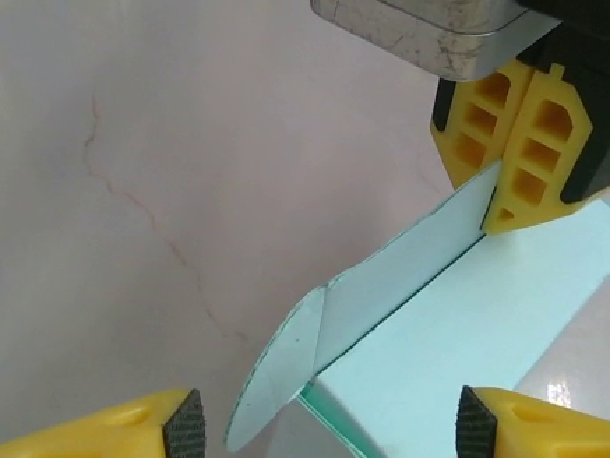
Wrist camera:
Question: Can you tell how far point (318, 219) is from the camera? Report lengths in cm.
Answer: 32.5 cm.

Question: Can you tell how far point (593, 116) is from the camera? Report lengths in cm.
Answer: 13.4 cm.

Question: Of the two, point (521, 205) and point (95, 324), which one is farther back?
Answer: Point (95, 324).

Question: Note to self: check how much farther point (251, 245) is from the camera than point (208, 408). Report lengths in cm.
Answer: 5.9 cm.

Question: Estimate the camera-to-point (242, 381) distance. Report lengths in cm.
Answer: 25.9 cm.

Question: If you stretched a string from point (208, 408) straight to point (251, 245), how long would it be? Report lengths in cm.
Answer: 9.3 cm.

